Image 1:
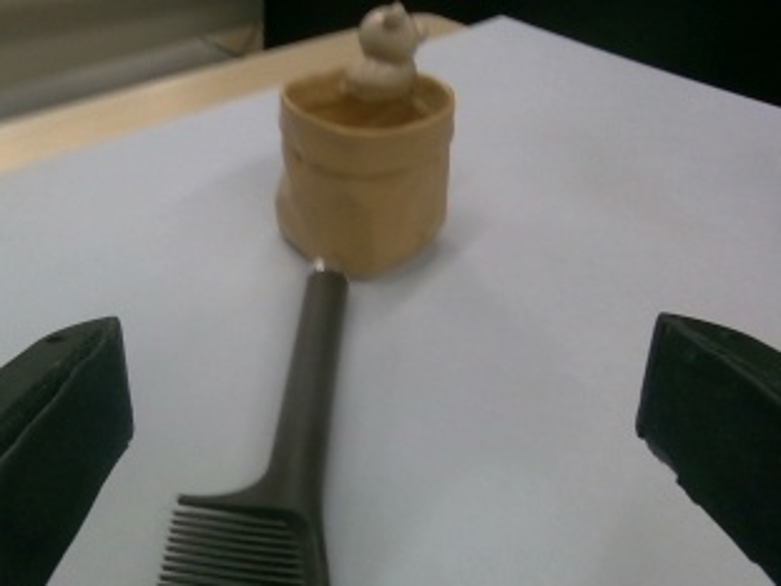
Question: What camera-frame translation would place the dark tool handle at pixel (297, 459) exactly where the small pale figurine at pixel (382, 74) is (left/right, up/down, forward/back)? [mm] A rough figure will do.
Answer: 34 millimetres right / 152 millimetres up / 67 millimetres forward

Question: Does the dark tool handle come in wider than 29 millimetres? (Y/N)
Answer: N

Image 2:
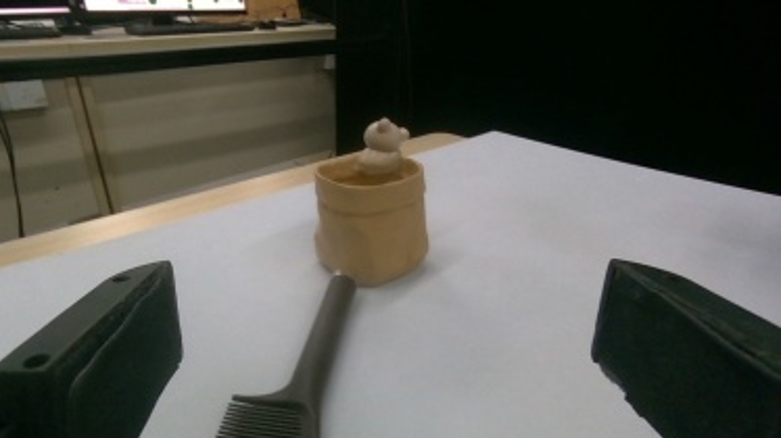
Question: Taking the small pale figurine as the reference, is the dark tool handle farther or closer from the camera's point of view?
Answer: closer

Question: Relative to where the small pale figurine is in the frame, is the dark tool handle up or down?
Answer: down

